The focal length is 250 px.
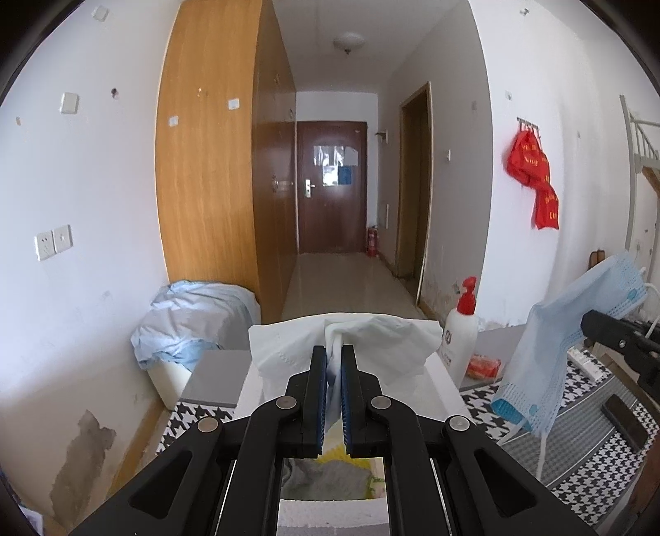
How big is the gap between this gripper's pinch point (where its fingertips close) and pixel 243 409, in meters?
0.095

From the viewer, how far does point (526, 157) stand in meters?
0.925

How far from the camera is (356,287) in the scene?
269.7 centimetres

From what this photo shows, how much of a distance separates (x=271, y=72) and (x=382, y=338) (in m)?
1.942

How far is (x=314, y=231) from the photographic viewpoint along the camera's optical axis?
147.93 inches

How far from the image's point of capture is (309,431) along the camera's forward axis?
6.9cm

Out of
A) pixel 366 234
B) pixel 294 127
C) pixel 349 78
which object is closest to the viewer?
pixel 349 78

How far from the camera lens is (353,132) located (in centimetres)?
322.3

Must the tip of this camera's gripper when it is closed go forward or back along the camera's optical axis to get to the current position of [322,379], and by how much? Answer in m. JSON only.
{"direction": "back", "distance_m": 0.038}

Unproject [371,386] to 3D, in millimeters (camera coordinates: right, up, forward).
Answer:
(15, -38, 91)

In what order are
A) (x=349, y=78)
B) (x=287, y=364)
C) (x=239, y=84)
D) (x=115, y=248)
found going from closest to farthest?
(x=287, y=364)
(x=115, y=248)
(x=239, y=84)
(x=349, y=78)

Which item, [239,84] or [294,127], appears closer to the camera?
[239,84]

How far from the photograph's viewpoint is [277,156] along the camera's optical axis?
72.63 inches

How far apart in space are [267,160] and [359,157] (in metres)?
2.321

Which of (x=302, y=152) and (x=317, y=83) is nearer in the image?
(x=317, y=83)

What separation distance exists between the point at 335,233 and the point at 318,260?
550 millimetres

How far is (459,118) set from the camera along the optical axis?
1.258m

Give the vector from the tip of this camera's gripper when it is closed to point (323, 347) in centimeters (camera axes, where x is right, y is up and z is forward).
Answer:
(-0.4, 0.7, -1.5)

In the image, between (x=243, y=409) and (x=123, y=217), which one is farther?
(x=123, y=217)

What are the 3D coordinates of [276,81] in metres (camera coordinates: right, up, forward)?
(-0.430, 1.603, 1.461)

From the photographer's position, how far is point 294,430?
7.0 cm

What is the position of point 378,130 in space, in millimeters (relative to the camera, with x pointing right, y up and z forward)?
(693, 2302, 3197)

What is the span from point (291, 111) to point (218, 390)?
3.211 m

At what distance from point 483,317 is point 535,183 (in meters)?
0.901

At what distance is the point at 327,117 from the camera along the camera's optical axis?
3116mm

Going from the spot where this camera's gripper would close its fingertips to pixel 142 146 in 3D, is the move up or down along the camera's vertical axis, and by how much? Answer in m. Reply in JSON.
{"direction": "up", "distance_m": 0.760}

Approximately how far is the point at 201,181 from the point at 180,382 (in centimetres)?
100.6
